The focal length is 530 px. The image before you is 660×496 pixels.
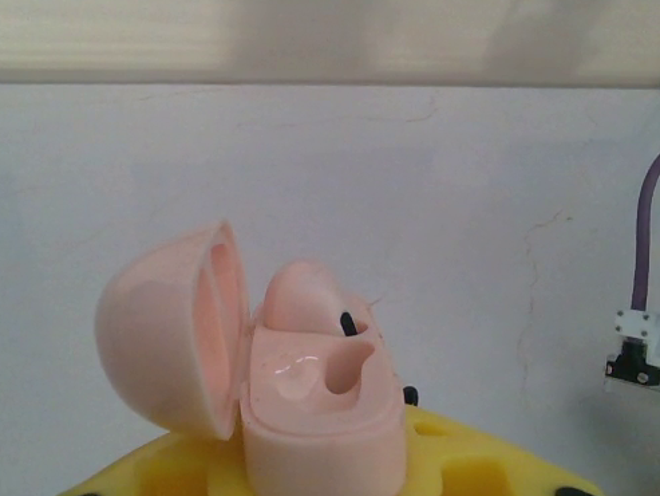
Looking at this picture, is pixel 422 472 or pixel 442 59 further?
pixel 442 59

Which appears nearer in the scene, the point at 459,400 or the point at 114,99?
the point at 459,400

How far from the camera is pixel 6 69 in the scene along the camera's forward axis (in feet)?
1.530

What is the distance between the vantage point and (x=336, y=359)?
0.075 m

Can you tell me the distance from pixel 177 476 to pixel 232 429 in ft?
0.036

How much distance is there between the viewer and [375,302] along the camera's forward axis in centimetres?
36.9

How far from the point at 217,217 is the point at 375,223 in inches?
4.97

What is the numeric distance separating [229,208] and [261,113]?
0.457 feet

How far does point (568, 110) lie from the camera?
0.654 meters

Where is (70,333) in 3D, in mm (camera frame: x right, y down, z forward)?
(-152, 50, 305)

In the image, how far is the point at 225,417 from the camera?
0.066 m

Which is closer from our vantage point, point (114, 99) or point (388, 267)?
point (388, 267)

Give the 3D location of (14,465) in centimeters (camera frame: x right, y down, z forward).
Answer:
(-15.3, 10.5, 25.1)

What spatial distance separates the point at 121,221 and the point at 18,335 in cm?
10.6

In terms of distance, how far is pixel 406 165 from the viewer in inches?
19.51

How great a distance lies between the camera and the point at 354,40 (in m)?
0.576

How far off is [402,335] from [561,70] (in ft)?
1.787

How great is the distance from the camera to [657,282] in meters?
0.459

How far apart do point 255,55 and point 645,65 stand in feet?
1.949

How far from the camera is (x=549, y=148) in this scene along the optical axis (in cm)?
57.7

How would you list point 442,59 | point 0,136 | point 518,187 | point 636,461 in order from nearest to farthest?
point 636,461, point 0,136, point 518,187, point 442,59

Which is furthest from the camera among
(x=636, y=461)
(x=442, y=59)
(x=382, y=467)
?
(x=442, y=59)

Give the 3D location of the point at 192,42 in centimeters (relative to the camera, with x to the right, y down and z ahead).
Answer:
(-13.6, -20.3, 51.1)
